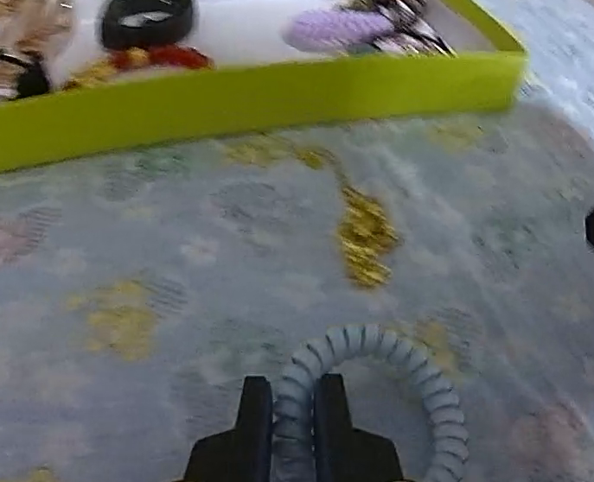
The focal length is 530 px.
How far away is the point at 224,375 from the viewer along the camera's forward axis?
143mm

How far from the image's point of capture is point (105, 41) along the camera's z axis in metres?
0.25

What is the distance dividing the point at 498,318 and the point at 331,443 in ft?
0.29

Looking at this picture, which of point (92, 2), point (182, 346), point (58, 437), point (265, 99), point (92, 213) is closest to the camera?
point (58, 437)

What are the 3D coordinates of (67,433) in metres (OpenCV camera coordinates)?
(-0.062, 0.052, 0.128)

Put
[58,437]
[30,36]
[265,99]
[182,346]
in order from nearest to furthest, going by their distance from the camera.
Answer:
[58,437], [182,346], [265,99], [30,36]

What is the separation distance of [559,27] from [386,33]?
6.77 inches

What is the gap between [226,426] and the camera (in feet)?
0.44

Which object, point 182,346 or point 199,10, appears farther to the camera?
point 199,10

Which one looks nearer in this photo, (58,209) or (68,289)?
(68,289)

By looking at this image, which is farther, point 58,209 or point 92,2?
point 92,2

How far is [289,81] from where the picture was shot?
0.20m

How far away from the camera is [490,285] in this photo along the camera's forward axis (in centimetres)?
16.8

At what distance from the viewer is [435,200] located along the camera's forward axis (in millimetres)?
195

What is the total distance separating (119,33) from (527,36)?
253 millimetres

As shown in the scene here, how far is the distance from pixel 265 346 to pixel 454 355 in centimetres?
5.6

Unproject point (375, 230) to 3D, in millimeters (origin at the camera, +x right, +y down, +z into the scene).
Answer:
(27, -4, 182)

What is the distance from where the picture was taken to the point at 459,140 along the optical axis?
0.22m

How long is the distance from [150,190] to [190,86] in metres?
0.04

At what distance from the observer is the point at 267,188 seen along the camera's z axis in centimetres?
19.4

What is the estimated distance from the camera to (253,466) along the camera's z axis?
3.44 inches

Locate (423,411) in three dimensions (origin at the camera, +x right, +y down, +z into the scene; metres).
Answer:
(0.034, 0.046, 0.137)

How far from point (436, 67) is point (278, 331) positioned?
0.13m
